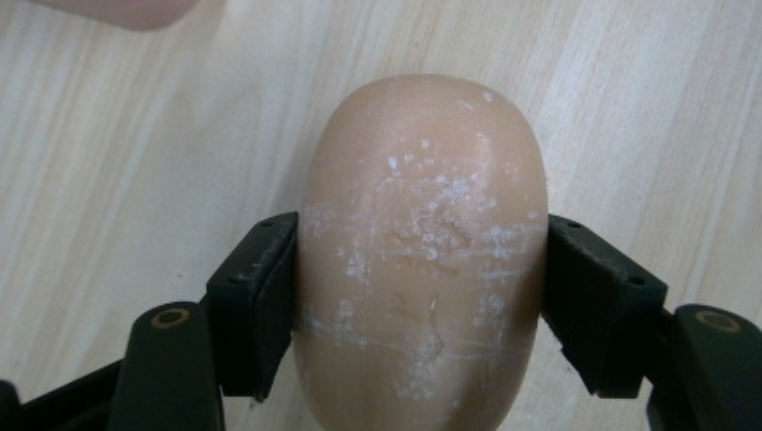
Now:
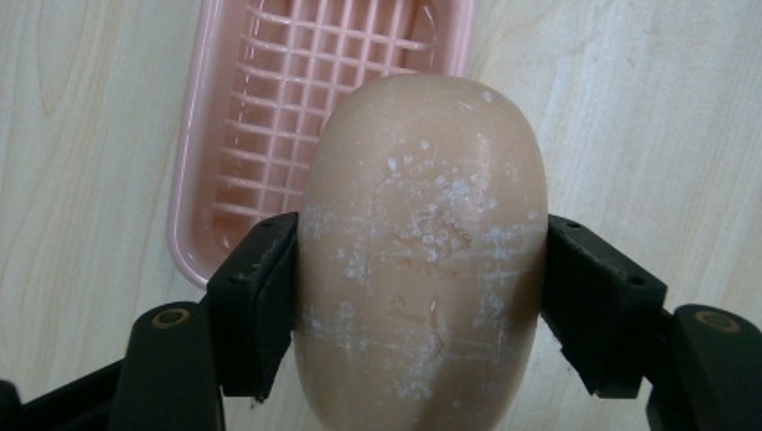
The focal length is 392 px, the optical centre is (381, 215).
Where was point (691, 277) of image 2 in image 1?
[554, 29]
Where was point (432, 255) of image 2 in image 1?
moved
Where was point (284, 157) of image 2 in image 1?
out of view
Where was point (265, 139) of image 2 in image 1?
out of view
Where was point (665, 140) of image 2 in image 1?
out of view
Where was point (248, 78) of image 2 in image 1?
out of view
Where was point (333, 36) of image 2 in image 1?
out of view
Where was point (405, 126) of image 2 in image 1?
moved
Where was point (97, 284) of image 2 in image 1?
out of view
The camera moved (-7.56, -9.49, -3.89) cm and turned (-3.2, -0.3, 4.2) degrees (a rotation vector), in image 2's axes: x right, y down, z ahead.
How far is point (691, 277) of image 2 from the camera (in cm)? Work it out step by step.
In image 1: (554, 29)
Lens distortion: small
Corrected for the turn = (554, 29) rotated by (3.2, 0.3, -4.2) degrees = (546, -12)
Parallax in y = -12 - 277 = -289 px
Pixels from centre = -12 - 215 = -227 px
Depth = (focal length * move down - pixels from centre * move ahead) / parallax = (392 * (-9.49) - (-227) * (-3.89)) / (-289) = (-3720.08 - 883.03) / (-289) = -4603.11 / (-289) = 15.9 cm
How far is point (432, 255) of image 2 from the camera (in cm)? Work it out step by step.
In image 1: it moved, so can't triangulate
Estimated depth ≈ 7.4 cm
